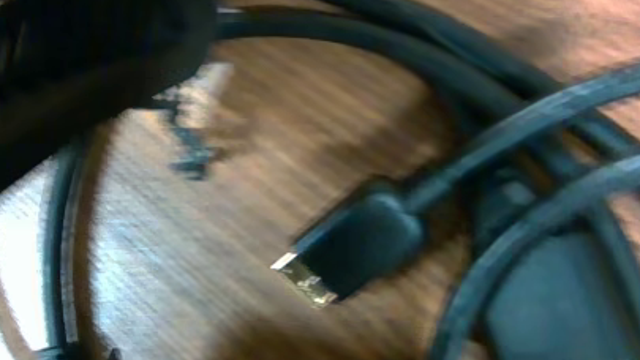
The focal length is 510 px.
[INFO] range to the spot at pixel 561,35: 10.4 centimetres
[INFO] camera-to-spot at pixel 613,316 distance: 9.3 centimetres
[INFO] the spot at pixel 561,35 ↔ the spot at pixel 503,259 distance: 4.4 centimetres
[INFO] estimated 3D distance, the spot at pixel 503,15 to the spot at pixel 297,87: 4.2 centimetres
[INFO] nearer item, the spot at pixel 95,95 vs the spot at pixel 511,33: the spot at pixel 95,95
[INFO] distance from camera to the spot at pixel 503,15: 10.6 centimetres
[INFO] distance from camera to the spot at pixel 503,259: 9.4 centimetres
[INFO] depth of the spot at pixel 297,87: 10.9 centimetres
